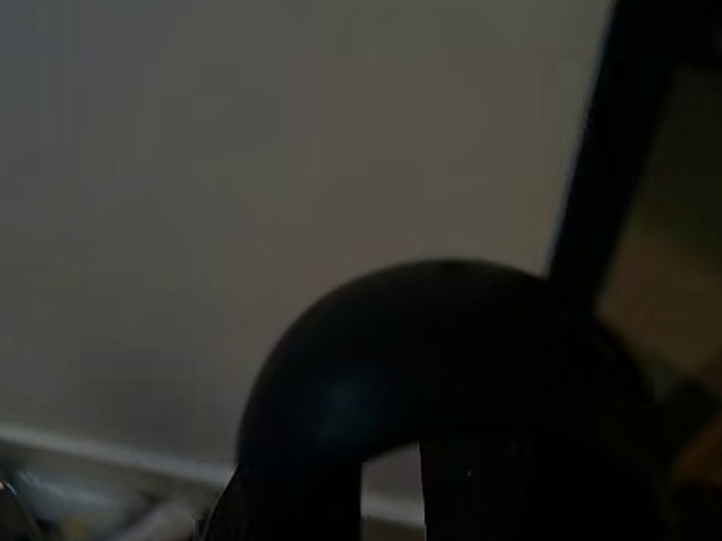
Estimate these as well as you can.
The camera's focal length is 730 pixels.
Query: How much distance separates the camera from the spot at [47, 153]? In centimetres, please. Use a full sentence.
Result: The depth of the spot at [47, 153] is 39.3 centimetres.
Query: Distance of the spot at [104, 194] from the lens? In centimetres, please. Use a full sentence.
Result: Relative to the camera, the spot at [104, 194] sits at a depth of 40.7 centimetres.
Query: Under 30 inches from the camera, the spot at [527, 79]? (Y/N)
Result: Y.
